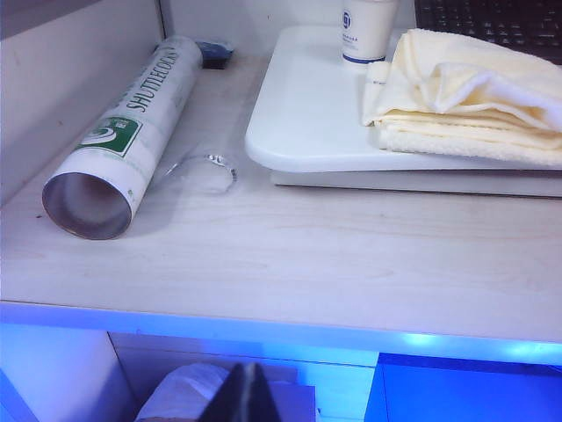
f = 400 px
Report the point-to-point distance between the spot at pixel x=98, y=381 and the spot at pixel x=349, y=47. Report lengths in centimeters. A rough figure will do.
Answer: The distance separating the spot at pixel x=98, y=381 and the spot at pixel x=349, y=47 is roughly 54 cm.
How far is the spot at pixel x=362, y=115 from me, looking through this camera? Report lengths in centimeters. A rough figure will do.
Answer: The spot at pixel x=362, y=115 lies at roughly 39 cm from the camera.
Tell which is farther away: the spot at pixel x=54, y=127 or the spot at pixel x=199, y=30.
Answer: Of the spot at pixel x=54, y=127 and the spot at pixel x=199, y=30, the one with the larger depth is the spot at pixel x=199, y=30.
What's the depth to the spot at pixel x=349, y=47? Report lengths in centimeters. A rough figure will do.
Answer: The camera is separated from the spot at pixel x=349, y=47 by 49 cm.
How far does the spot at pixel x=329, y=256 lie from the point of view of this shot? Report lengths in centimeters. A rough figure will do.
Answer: The distance between the lens and the spot at pixel x=329, y=256 is 31 cm.
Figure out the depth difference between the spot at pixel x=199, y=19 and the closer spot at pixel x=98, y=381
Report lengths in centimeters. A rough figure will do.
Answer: Along the optical axis, the spot at pixel x=199, y=19 is offset behind the spot at pixel x=98, y=381 by 15 cm.
